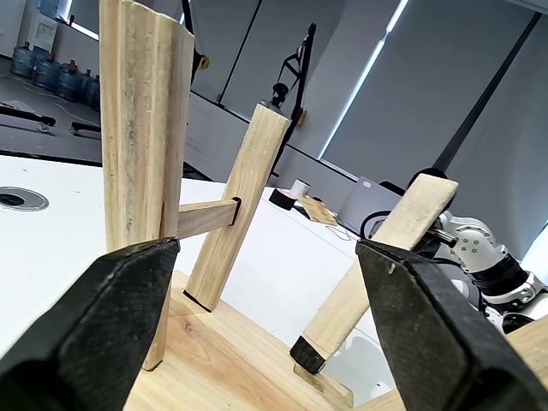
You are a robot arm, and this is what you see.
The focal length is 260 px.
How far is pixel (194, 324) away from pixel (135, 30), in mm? 228 millimetres
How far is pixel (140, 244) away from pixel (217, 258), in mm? 182 millimetres
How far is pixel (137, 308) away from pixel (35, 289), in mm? 240 millimetres
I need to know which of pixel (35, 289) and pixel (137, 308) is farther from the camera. pixel (35, 289)
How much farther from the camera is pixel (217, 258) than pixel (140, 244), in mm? 179 millimetres
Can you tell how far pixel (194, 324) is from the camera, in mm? 251 millimetres
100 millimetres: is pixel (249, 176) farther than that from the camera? yes
